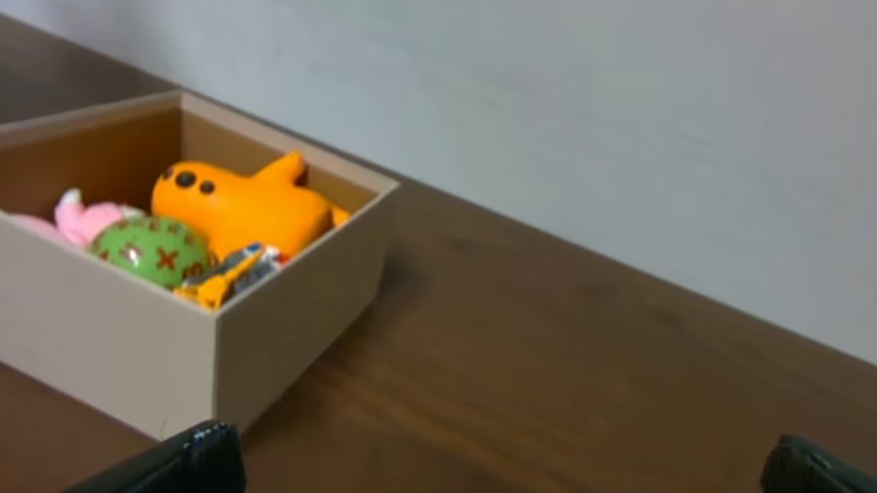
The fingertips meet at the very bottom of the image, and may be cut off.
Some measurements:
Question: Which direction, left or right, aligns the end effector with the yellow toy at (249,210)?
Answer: For the yellow toy at (249,210), it's left.

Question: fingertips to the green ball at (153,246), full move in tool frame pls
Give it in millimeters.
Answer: It's 185 millimeters to the left, 40 millimeters down and 201 millimeters forward.

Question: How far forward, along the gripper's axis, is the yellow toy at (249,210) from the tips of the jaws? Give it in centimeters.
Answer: About 27.0 centimeters.

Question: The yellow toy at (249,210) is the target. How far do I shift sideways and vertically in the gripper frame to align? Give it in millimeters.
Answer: The alignment correction needed for the yellow toy at (249,210) in the end effector's frame is 163 millimeters to the left and 43 millimeters down.

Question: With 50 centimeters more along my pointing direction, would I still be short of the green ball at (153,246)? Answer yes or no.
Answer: No

